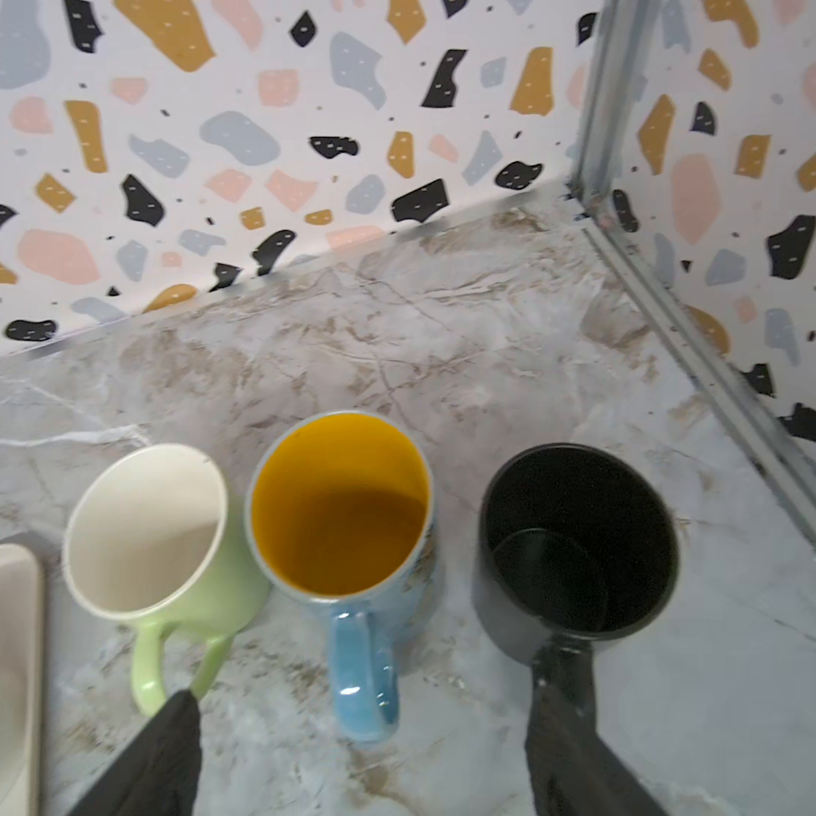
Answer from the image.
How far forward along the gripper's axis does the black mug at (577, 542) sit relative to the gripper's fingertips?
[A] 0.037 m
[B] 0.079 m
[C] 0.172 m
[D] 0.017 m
C
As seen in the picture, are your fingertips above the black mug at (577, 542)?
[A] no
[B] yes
A
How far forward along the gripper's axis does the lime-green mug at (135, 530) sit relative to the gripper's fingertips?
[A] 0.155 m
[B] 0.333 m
A
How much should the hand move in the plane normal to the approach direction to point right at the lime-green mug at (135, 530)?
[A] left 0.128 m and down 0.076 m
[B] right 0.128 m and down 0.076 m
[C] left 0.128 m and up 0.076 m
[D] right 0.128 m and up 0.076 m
A
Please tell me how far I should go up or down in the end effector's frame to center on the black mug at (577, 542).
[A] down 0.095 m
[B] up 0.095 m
A
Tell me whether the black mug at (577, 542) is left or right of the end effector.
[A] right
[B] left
A
